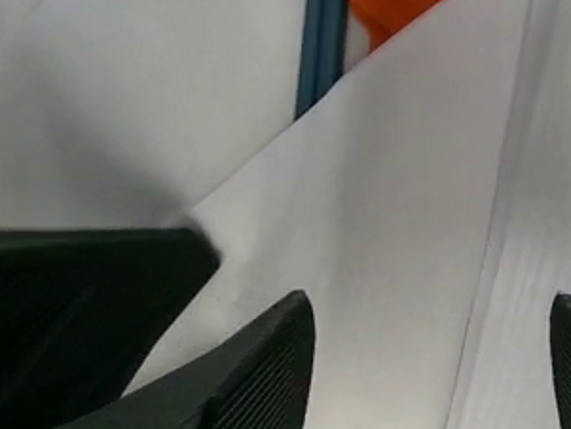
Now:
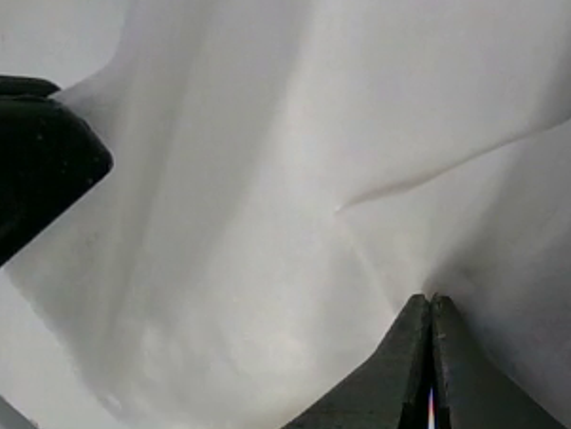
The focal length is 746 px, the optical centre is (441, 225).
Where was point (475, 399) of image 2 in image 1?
on the gripper
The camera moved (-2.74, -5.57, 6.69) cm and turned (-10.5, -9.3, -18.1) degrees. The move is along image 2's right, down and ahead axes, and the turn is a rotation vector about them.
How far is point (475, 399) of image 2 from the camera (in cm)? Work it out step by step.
Match in image 1: it moves with the camera, so can't triangulate
Depth ≈ 9.2 cm
